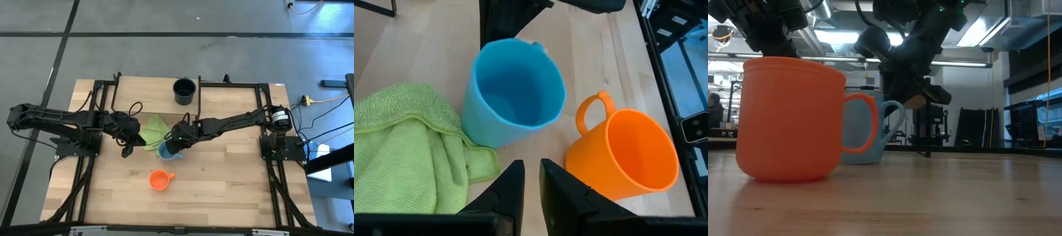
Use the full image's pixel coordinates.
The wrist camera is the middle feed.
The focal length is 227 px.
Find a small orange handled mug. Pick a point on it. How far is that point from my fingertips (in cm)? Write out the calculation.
Where the fingertips would meet: pixel (531, 168), depth ≈ 11.0 cm
Small orange handled mug: pixel (627, 154), depth ≈ 27.1 cm
Forward = object depth - fingertip depth = 27.1 - 11.0 = 16.1 cm
Right of the fingertips ≈ 13.2 cm
Down from the fingertips ≈ 1.2 cm
Distance = √(forward² + right² + down²) = √(16.1² + 13.2² + 1.2²) = 20.9 cm
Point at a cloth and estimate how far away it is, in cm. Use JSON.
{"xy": [375, 164], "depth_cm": 20.5}
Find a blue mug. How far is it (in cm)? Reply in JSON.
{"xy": [511, 91], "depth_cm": 25.4}
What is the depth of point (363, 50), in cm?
26.9
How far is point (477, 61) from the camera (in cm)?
18.9
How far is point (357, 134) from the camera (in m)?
0.216
